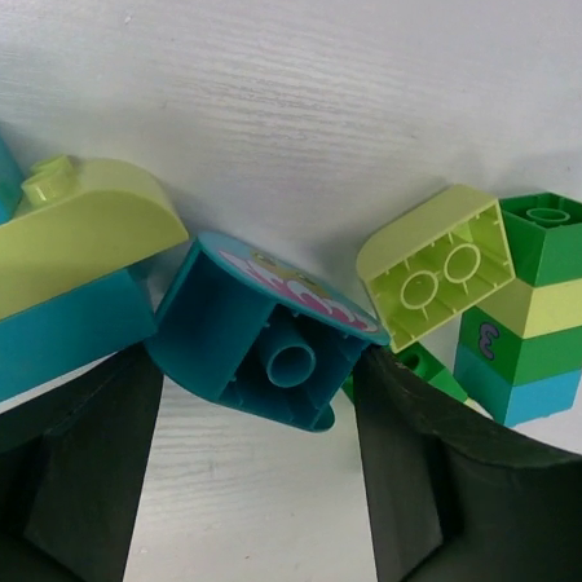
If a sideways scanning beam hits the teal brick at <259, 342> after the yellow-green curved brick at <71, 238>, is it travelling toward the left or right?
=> right
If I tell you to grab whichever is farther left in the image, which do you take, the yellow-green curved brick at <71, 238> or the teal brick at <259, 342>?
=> the yellow-green curved brick
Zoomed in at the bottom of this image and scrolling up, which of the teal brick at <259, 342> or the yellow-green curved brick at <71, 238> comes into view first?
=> the teal brick
